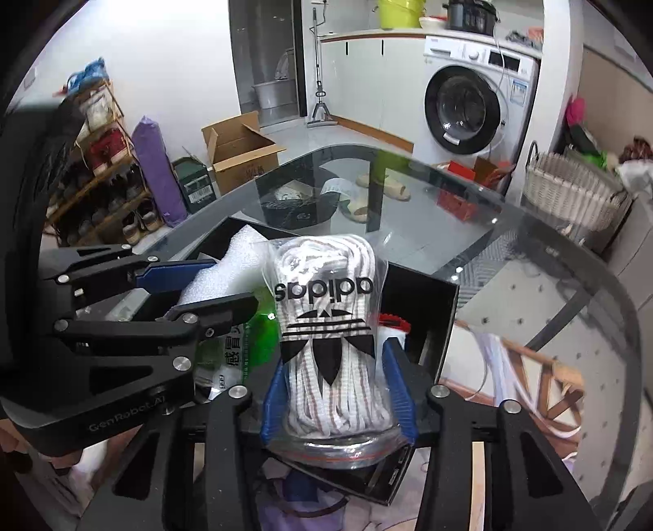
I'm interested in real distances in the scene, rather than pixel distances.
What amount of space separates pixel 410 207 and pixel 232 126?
1184 millimetres

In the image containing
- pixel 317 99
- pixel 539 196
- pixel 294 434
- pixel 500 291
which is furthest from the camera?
pixel 317 99

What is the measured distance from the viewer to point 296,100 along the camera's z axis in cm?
181.6

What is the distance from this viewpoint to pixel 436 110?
39.35 inches

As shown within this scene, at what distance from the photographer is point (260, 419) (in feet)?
0.21

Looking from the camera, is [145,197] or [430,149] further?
[430,149]

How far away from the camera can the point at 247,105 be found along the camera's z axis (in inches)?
67.62

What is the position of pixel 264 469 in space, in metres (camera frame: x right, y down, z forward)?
(-0.047, 0.118, 0.122)

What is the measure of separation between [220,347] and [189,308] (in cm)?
5.3

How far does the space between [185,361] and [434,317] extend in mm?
132

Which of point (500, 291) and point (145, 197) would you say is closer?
point (500, 291)

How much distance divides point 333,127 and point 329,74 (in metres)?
0.51

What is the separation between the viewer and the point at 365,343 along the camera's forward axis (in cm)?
9.4

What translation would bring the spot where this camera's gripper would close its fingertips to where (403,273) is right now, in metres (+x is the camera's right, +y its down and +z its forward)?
(0.035, -0.042, 0.006)

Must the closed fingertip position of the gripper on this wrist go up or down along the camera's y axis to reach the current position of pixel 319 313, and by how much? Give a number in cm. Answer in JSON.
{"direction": "up", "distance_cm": 2.5}

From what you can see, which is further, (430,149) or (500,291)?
(430,149)

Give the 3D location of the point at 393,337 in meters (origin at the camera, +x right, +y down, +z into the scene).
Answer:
(0.024, 0.024, 0.106)

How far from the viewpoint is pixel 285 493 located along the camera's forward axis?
0.367ft

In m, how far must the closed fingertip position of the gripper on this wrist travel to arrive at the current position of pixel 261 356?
0.05

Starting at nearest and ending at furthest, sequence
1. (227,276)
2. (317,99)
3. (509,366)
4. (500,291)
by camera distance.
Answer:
(227,276) → (509,366) → (500,291) → (317,99)

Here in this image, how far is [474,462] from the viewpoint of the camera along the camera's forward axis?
0.12 metres

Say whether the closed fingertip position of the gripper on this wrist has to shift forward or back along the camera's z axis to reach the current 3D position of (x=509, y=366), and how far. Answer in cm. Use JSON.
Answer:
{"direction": "forward", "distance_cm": 2.9}

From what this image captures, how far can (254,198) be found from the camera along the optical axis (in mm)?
364

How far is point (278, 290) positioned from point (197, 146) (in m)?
1.44

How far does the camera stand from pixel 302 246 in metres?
0.11

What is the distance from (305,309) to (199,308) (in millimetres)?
49

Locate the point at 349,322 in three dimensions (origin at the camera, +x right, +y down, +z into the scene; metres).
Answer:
(0.004, 0.015, 0.096)
